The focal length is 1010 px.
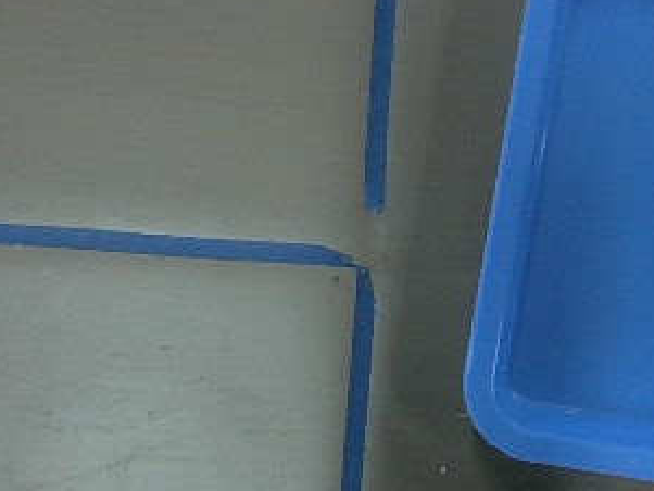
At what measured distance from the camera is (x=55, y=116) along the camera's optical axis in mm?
497

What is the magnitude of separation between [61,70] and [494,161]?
0.214 meters

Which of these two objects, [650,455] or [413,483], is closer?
[650,455]

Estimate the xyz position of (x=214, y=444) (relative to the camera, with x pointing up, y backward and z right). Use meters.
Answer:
(-0.098, -0.498, -0.056)

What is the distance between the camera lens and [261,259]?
496 mm

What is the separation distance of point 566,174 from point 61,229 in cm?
24.7

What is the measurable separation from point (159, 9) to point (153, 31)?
0.011 m

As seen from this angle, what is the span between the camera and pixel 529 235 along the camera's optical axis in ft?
1.611

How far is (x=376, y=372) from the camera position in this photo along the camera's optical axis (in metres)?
0.496

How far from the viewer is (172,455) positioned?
49.8 centimetres

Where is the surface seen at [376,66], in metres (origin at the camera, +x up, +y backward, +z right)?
(0.087, -0.494, 0.024)

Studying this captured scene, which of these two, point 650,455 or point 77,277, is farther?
point 77,277

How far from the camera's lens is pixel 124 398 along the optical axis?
1.635 ft

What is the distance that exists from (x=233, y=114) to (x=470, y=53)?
119 mm

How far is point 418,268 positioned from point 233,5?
0.155m

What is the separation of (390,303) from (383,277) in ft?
0.044

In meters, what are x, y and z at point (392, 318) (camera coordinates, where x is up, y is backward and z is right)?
(-0.036, -0.495, 0.032)

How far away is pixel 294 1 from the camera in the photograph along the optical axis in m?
0.494

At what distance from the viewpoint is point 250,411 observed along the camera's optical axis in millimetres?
497

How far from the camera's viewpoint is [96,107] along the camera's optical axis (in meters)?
0.497
